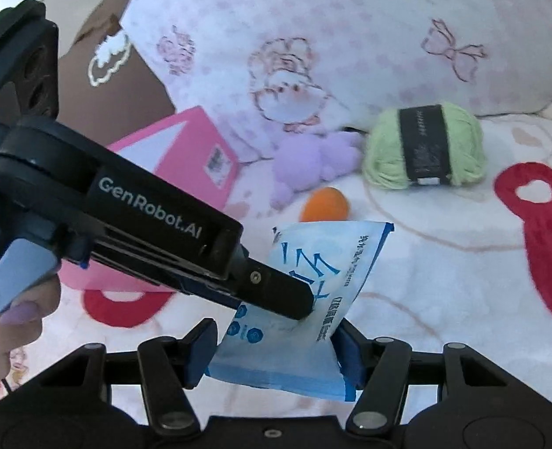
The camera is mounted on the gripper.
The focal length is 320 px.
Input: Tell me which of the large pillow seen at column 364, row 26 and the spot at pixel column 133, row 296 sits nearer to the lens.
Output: large pillow seen at column 364, row 26
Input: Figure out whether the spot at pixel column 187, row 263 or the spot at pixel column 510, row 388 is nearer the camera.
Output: spot at pixel column 510, row 388
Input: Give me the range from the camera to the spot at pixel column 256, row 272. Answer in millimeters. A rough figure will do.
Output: 127
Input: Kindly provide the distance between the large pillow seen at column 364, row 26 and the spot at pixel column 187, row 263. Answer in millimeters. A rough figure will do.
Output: 354
